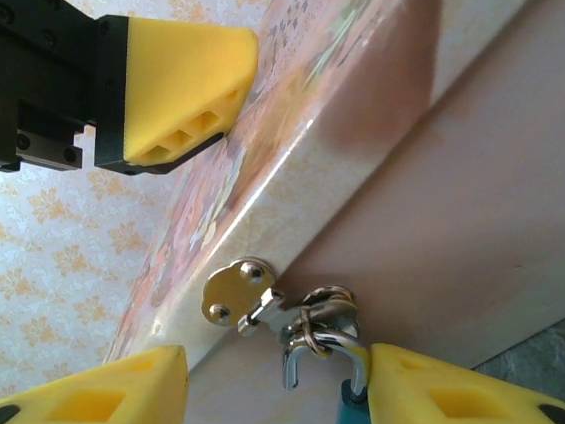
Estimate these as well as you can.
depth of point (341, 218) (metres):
0.075
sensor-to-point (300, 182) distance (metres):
0.068
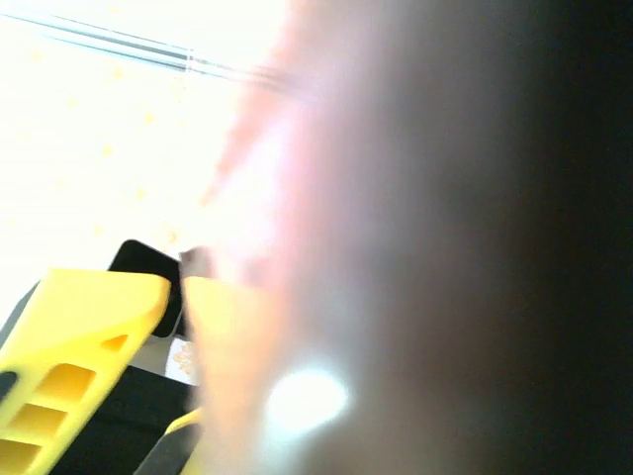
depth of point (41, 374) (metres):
0.090
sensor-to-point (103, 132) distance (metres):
0.677
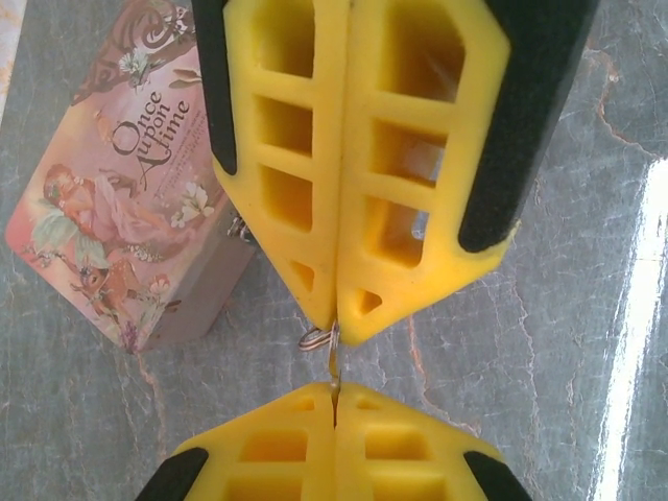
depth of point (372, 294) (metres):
0.075
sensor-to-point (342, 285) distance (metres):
0.073
